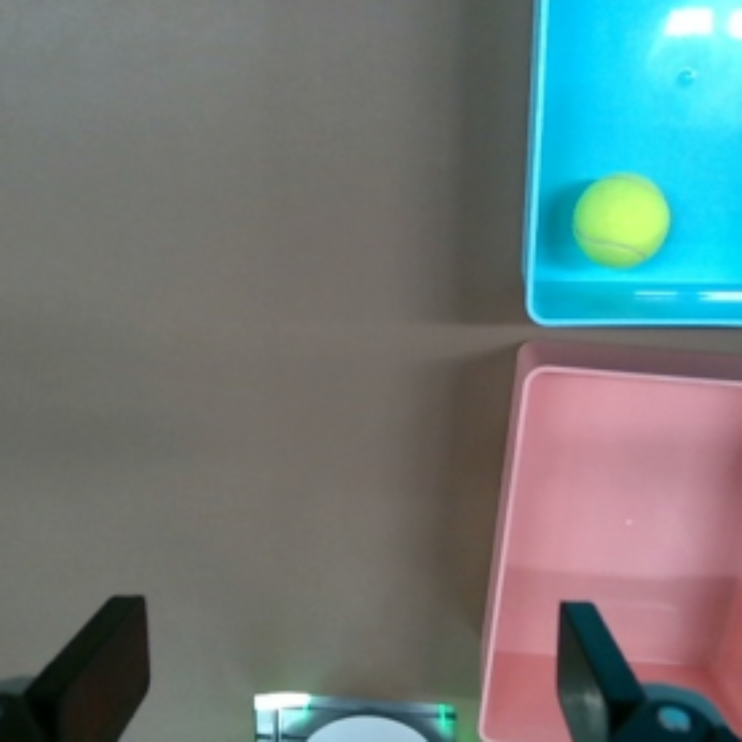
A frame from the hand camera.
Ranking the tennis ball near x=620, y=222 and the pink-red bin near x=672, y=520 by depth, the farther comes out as the pink-red bin.
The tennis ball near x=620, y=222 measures 61 mm across.
